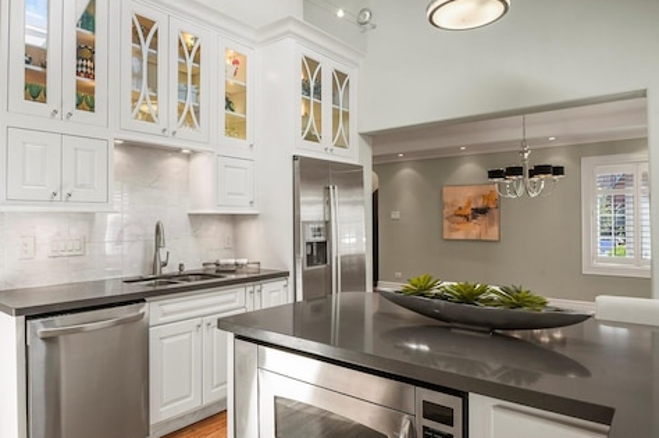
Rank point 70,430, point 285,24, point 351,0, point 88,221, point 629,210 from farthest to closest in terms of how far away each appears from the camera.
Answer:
point 629,210 → point 351,0 → point 285,24 → point 88,221 → point 70,430

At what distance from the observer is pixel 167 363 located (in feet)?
8.79

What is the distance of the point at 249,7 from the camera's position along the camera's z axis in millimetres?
4166

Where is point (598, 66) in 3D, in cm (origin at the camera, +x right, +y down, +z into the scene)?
(181, -104, 318)

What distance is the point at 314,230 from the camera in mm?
3796

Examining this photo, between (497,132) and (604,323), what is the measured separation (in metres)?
5.76

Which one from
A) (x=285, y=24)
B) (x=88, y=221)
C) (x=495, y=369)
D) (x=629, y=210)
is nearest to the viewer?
(x=495, y=369)

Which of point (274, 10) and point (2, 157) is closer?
point (2, 157)

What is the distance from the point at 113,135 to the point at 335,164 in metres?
1.93

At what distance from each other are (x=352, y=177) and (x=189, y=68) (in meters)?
1.76

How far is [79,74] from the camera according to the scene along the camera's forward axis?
2.56m

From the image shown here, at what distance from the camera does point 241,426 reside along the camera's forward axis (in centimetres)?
159

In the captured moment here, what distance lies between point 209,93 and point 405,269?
5.96 metres

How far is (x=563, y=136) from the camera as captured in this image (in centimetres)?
682

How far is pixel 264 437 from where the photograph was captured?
4.98 feet

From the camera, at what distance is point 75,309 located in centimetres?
221

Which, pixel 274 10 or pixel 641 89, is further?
pixel 274 10

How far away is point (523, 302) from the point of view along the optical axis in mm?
1486

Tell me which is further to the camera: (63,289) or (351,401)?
(63,289)

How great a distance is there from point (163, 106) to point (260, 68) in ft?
3.69

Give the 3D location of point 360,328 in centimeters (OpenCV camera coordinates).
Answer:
(10, 37, 152)

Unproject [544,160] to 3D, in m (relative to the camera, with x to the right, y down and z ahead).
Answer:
(3.32, -0.91, 7.30)

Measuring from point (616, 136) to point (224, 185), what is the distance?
593cm
